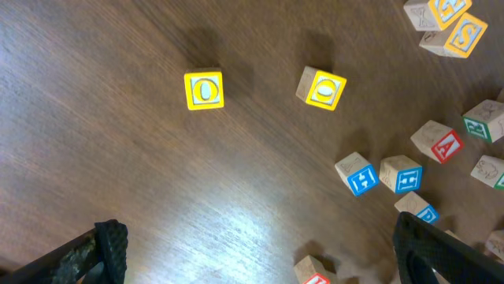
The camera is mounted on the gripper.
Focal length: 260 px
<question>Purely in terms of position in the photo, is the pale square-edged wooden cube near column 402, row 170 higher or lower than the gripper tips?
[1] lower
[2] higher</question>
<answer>[2]</answer>
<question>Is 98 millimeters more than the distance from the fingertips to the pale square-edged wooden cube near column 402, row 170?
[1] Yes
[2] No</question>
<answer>[2]</answer>
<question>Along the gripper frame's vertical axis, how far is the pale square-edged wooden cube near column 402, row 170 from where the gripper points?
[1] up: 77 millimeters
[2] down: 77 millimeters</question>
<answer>[2]</answer>
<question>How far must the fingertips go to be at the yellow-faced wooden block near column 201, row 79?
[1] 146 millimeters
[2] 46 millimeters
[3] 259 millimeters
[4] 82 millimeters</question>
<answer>[1]</answer>
